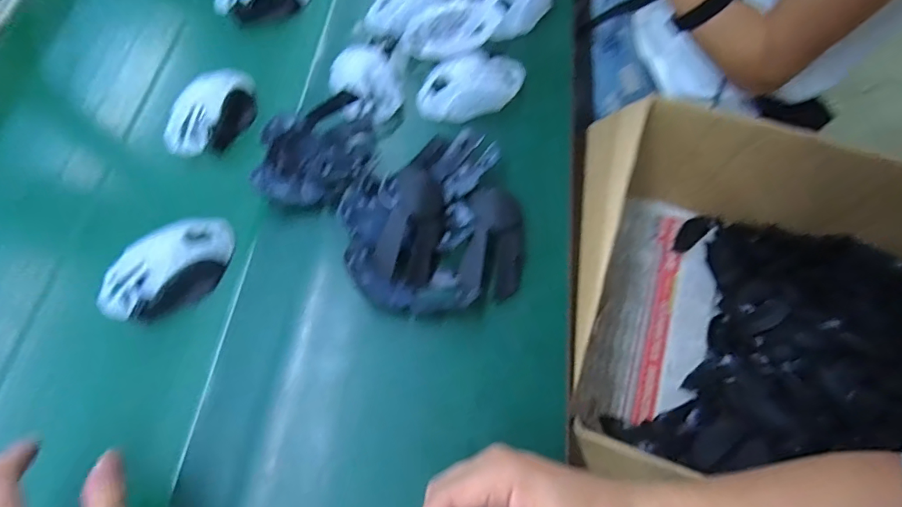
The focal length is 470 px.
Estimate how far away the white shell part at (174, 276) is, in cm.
42.8
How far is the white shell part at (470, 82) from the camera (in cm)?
51.5
